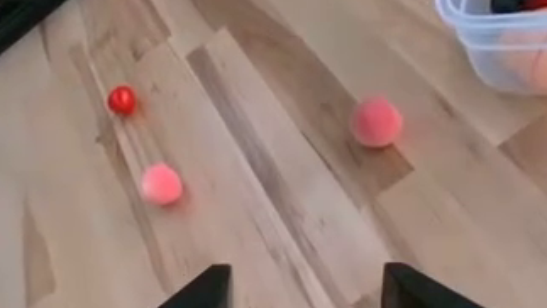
What's the straight distance from point x=58, y=192 over to point x=532, y=229 in millimetres?
Answer: Best guess: 379 mm.
Please tell me the depth of point x=353, y=75 as seen from the camera. Measure in millimetres.
Answer: Estimated at 406 mm.
What's the z-distance of point x=376, y=156 from the camera in millimetres?
Answer: 362 mm or so.
Point x=58, y=192 vs point x=285, y=193: how much deeper into the scene is the first in millimetres?
Answer: Close to 105 mm.
Which sits in front relative to the camera, point x=41, y=291 or point x=297, y=217?
Answer: Point x=297, y=217, I think.
What distance is there between point x=376, y=156 and point x=353, y=75 in millimetres?
Answer: ~73 mm
